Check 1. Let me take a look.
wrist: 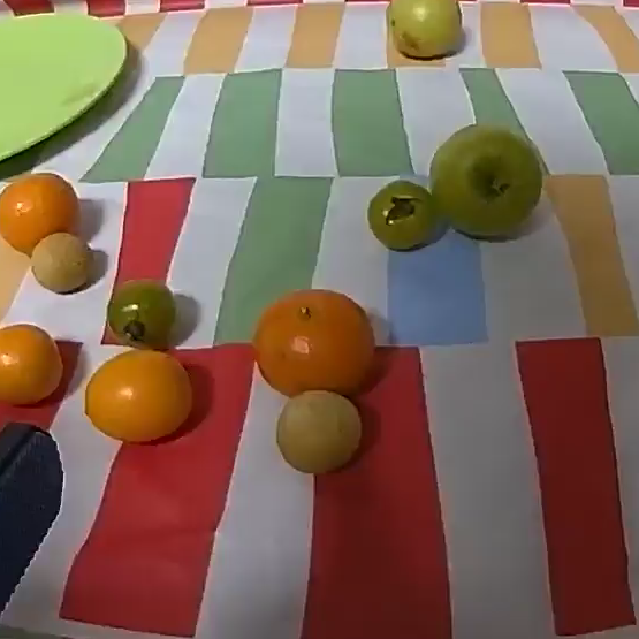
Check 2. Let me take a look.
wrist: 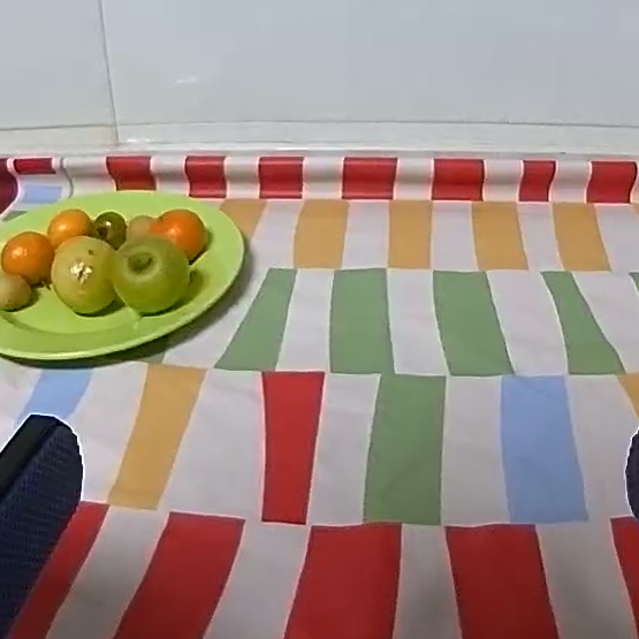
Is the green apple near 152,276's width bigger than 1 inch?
Yes.

